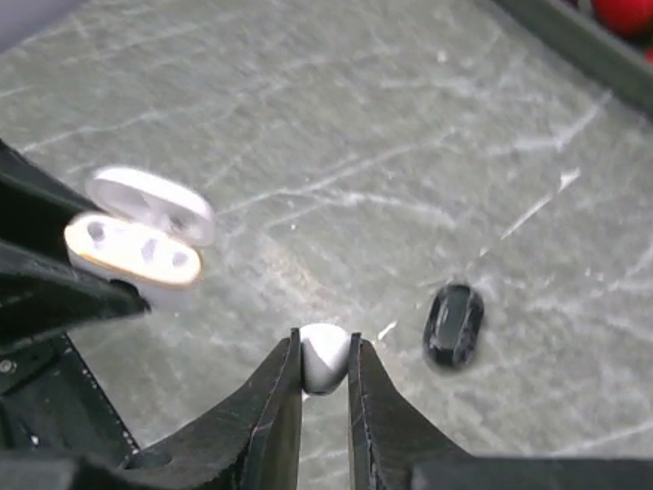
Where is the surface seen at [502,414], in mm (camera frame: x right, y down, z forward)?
(131, 126, 424)

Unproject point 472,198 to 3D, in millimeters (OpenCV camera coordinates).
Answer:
(127, -40, 511)

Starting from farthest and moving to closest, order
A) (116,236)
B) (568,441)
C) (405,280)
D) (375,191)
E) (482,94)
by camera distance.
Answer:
(482,94) > (375,191) > (405,280) > (568,441) > (116,236)

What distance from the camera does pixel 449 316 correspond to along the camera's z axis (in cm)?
43.7

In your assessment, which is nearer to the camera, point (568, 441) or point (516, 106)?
point (568, 441)

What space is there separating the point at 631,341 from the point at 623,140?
0.192m

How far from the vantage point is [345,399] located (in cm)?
44.0

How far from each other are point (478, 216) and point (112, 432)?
13.54 inches

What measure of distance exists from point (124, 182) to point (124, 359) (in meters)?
0.282

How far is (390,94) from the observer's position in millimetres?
572

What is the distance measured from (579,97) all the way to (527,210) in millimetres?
137

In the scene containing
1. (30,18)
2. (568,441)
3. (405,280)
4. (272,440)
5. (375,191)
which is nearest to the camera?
(272,440)

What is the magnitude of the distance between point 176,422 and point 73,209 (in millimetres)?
248

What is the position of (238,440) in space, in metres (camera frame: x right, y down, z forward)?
(-0.013, 0.028, 0.083)

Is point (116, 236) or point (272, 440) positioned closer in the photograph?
point (272, 440)

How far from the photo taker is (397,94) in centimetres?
57.1

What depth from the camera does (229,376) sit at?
457mm

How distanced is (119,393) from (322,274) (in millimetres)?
187

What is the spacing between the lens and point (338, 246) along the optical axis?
1.644 ft

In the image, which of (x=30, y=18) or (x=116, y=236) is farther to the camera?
(x=30, y=18)

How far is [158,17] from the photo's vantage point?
0.650 meters

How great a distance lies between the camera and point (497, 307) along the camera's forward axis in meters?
0.463

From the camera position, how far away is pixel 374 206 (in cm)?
51.6
